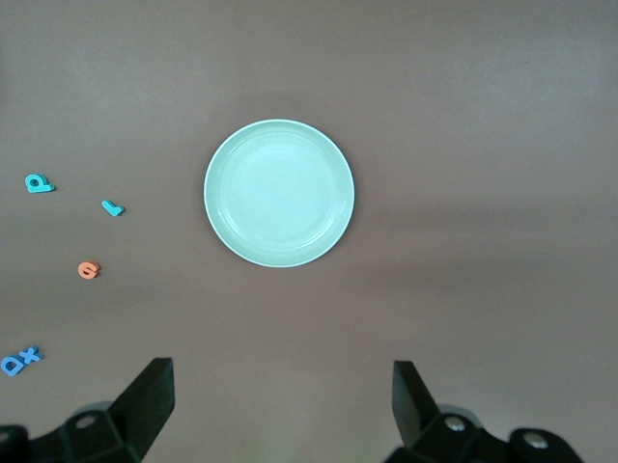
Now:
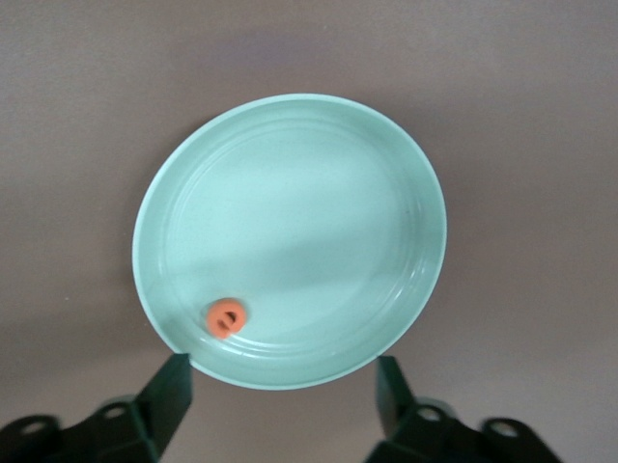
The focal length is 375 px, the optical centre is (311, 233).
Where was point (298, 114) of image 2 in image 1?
[287, 127]
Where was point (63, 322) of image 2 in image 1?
[170, 207]
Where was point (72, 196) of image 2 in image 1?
[188, 149]
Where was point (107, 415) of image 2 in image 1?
on the gripper
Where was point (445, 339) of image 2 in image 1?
[362, 267]
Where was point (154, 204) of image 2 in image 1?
[220, 156]
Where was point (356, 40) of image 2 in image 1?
[321, 98]
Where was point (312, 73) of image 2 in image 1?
[299, 111]
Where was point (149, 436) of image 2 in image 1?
on the gripper
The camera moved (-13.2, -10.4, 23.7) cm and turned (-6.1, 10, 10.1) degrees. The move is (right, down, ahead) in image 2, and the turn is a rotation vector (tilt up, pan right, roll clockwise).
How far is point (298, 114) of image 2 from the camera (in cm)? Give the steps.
In image 1: (287, 127)
Lens distortion: small
Without the rotation = (287, 127) rotated by (6.1, -10, -10.1) degrees = (194, 91)
Disparity in x = 194 - 298 = -104 px
Pixels from centre = 194 - 311 = -117 px
Depth = (focal length * move right - pixels from centre * move ahead) / disparity = (375 * (-13.2) - (-117) * 23.7) / (-104) = (-4950 - (-2772.9)) / (-104) = -2177.1 / (-104) = 20.9 cm
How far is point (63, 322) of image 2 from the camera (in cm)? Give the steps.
In image 1: (170, 207)
Lens distortion: small
Without the rotation = (170, 207) rotated by (6.1, -10, -10.1) degrees = (81, 196)
Disparity in y = 196 - 322 = -126 px
Pixels from centre = 196 - 233 = -37 px
Depth = (focal length * move down - pixels from centre * move ahead) / disparity = (375 * (-10.4) - (-37) * 23.7) / (-126) = (-3900 - (-876.9)) / (-126) = -3023.1 / (-126) = 24.0 cm
